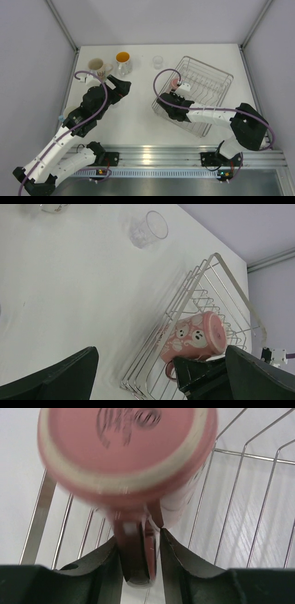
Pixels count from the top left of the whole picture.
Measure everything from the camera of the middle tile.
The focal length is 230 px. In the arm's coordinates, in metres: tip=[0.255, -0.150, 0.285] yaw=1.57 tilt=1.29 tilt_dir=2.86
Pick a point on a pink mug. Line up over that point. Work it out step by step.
Pink mug: at (193, 335)
Going straight down, the gripper lands at: (38, 374)
Gap right in the picture ≈ 0.215 m
Gap up in the picture ≈ 0.074 m
Picture right, in the arm's axes = (cos(yaw), sin(yaw)) = (cos(1.57), sin(1.57)) = (0.001, 1.000)
Picture up, in the arm's axes = (-sin(yaw), cos(yaw)) = (-1.000, 0.001)
Move = gap right × picture right + gap up × picture up = 0.215 × (0.001, 1.000) + 0.074 × (-1.000, 0.001) = (-0.074, 0.215) m
Goal = tip + move = (0.255, -0.150) + (-0.074, 0.215) = (0.181, 0.065) m
Distance to move = √((-0.074)² + 0.215²) = 0.227 m
Lined up to begin with (within 0.02 m)? 0.227 ≥ 0.02, so no
